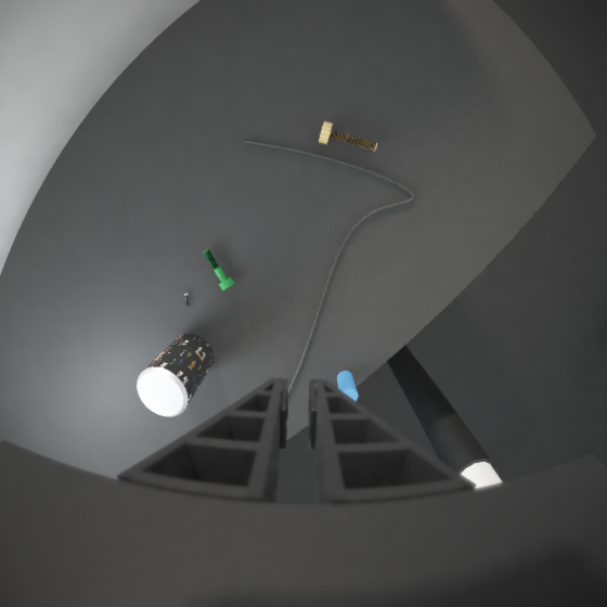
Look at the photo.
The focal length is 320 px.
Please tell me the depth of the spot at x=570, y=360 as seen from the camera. The spot at x=570, y=360 sits about 50 in away.
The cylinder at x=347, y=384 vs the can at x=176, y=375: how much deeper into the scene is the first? Approximately 3 in.
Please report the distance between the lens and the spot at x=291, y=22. 13 in from the camera.
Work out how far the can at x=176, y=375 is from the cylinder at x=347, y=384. Around 9 in.
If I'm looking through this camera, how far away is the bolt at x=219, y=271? Roughly 16 in.
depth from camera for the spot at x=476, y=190 Roughly 15 in.
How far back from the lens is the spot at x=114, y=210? The depth is 15 in.
